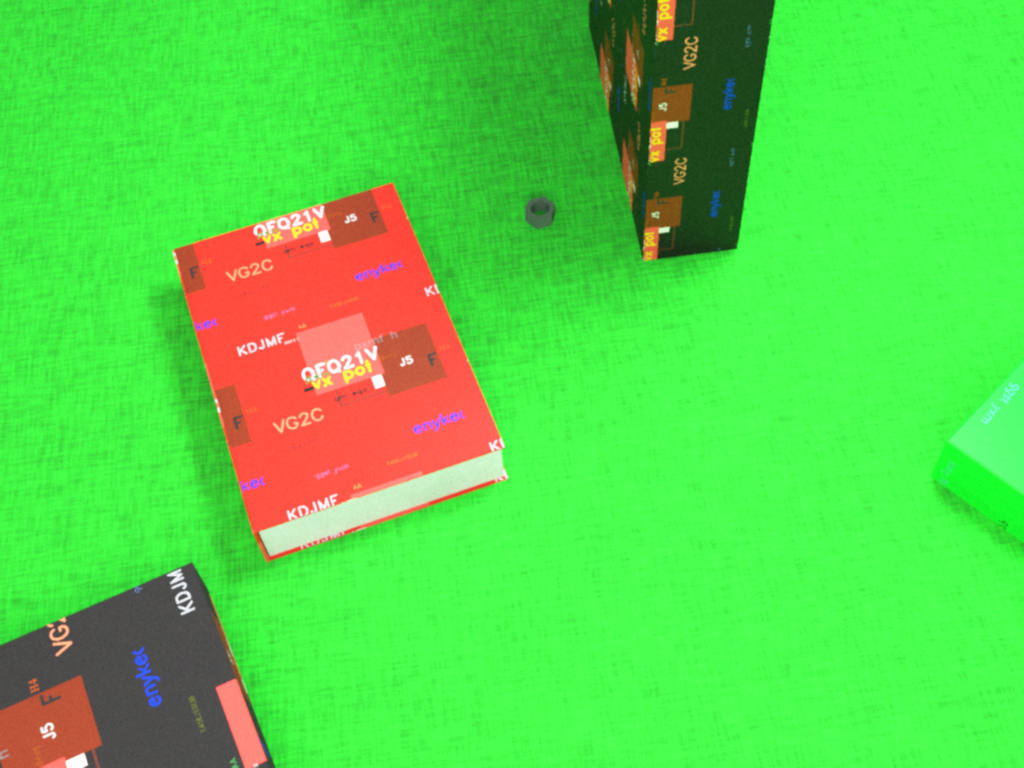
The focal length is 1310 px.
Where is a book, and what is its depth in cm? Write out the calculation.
Location: (336, 371)
Endpoints: (217, 406), (455, 333)
Span in the image = √((455 − 217)² + (406 − 333)²) = 249 px
Real span ≈ 12.8 cm
Distance from the camera = focal length × real span ÷ span in the image = 1310 × 12.8 ÷ 249 = 67.3 cm
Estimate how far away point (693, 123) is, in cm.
65.5
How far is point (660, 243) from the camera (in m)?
0.73
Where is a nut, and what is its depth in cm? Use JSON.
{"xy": [540, 206], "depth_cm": 76.5}
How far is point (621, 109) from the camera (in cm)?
75.0
